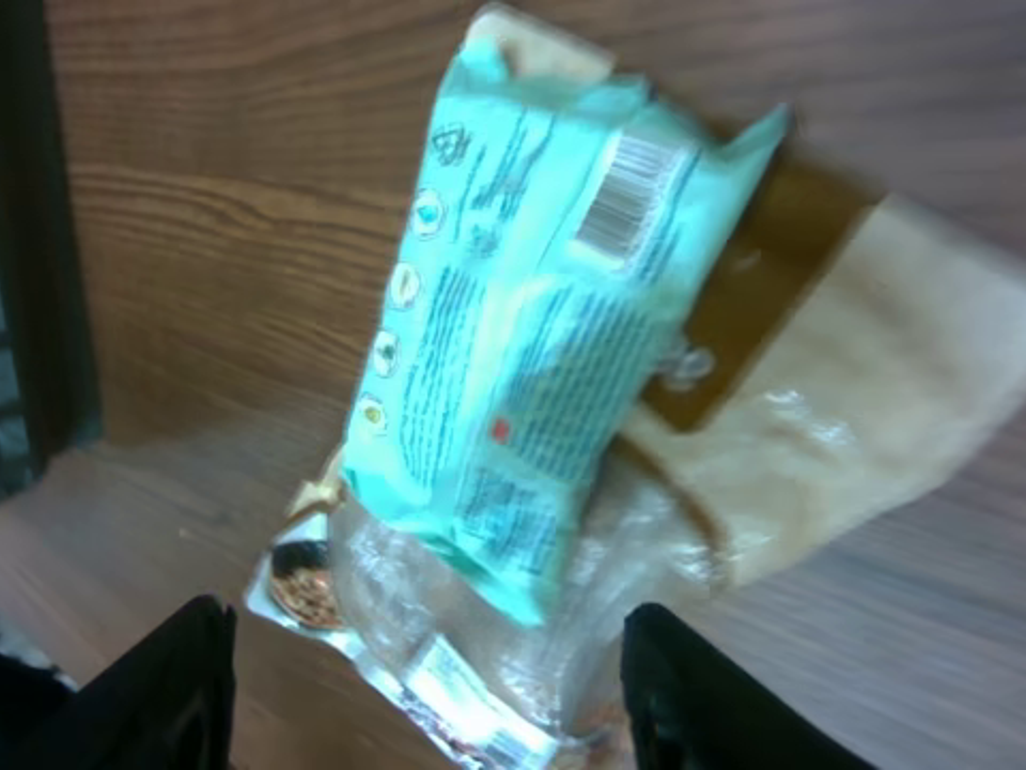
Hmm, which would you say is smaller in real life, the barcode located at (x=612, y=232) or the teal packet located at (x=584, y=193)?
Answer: the barcode
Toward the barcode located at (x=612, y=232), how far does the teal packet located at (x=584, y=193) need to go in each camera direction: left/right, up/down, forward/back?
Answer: right by 0.006 meters / down by 0.009 meters / back by 0.002 meters
